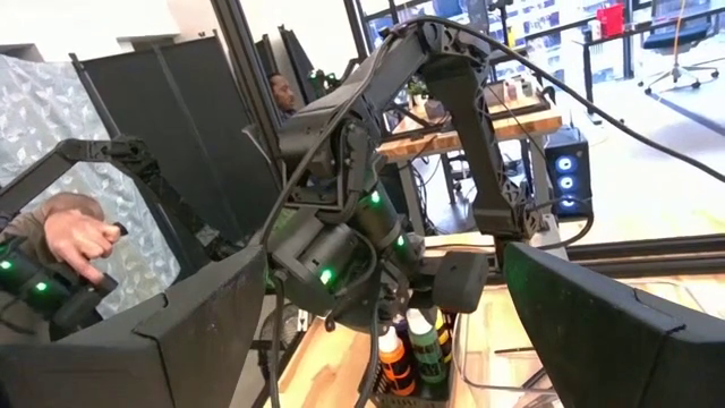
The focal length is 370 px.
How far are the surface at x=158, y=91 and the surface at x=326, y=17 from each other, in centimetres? 192.9 centimetres.
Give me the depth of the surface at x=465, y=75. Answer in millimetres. 455 millimetres.
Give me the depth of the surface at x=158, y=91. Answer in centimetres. 271.8 centimetres.
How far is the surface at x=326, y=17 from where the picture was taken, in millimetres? 3815 millimetres.
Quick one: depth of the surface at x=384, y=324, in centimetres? 33.7 centimetres.
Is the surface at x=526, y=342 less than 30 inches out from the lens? Yes.
